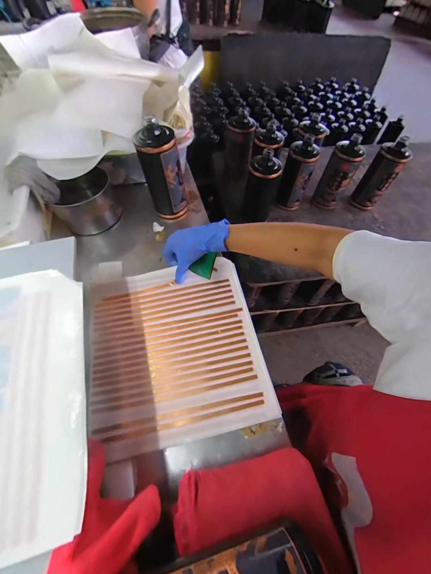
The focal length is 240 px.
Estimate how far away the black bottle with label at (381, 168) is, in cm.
69.1
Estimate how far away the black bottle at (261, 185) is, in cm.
65.7
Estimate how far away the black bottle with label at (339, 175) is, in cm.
67.5
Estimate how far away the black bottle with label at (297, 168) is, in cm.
67.0
